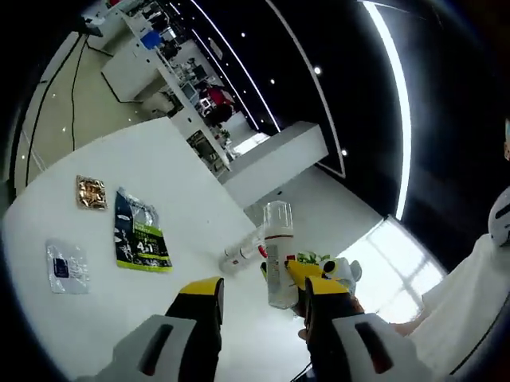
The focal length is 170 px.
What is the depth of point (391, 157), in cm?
193.1
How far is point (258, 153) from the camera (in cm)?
300.3
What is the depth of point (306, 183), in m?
3.849
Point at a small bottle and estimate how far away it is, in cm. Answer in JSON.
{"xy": [282, 290], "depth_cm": 15.4}
